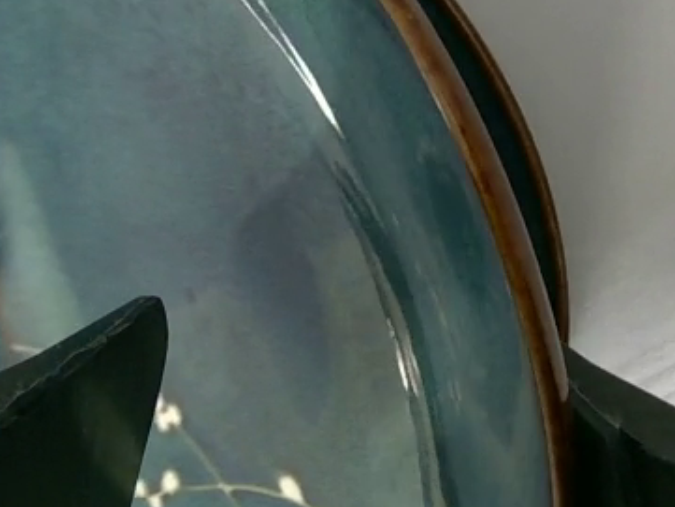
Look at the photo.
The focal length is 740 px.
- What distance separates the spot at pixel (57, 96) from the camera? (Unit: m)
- It's roughly 0.196 m from the lens.
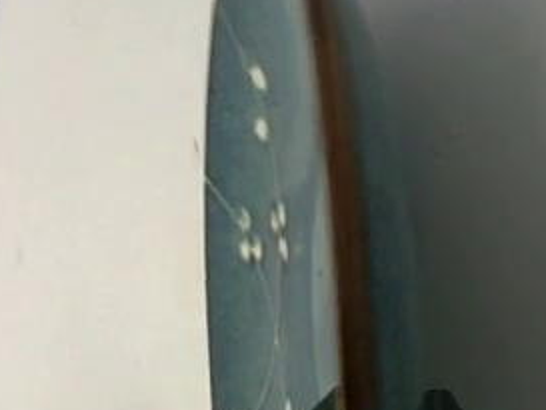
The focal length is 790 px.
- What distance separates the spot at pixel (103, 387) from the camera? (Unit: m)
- It's roughly 0.416 m from the lens.
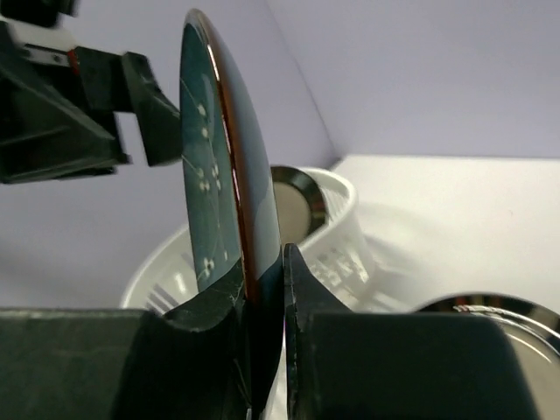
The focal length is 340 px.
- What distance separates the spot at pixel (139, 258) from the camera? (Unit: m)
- It's roughly 0.766 m from the lens.
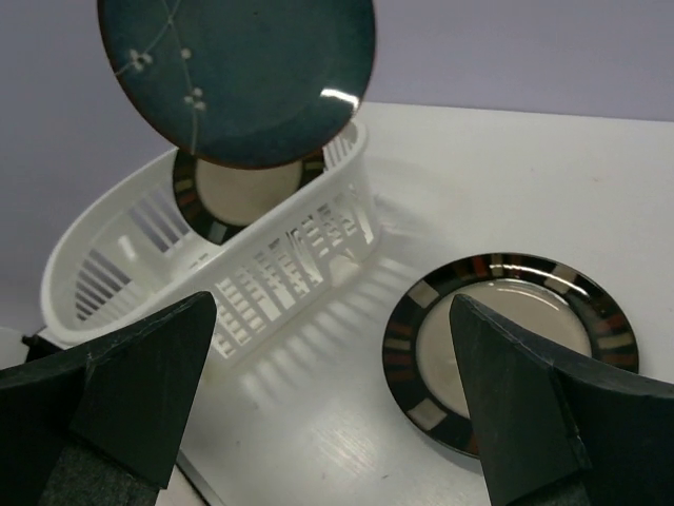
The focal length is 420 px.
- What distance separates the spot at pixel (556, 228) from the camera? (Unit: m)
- It's roughly 0.492 m from the lens.
